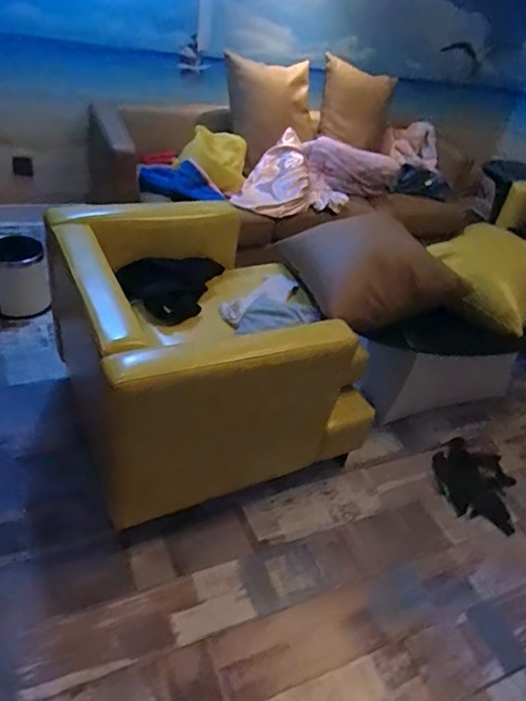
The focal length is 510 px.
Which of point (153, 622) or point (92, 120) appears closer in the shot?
point (153, 622)

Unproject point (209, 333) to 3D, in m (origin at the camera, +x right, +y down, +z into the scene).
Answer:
(-0.153, -0.048, 1.481)

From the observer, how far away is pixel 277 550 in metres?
1.443

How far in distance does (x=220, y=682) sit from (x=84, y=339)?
1167 millimetres

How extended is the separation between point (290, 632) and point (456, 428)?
1.024 m

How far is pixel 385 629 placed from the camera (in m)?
1.290

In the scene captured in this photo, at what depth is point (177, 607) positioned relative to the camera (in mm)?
1269

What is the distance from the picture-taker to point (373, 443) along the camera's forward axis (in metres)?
1.806

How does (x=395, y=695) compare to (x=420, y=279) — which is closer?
(x=395, y=695)

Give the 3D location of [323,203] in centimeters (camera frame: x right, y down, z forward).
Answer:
(25.2, -61.0, 213.9)

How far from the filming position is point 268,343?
1175 mm

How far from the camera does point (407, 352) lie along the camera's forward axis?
161.4 cm

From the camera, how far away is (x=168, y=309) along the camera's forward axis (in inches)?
58.47

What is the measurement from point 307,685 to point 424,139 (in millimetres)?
2379

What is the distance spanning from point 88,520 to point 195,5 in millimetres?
2273

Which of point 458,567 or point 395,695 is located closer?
point 395,695

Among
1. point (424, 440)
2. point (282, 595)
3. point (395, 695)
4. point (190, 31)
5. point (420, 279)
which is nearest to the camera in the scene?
point (395, 695)

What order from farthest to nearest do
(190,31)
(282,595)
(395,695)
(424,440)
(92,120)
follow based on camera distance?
(190,31) > (92,120) > (424,440) > (282,595) > (395,695)

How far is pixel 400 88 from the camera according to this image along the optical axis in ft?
8.489

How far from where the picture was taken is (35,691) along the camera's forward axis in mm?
1095

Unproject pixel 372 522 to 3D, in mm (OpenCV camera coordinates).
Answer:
(329, 516, 1542)

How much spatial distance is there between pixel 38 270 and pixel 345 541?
1458 mm

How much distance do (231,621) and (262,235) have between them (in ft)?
4.703
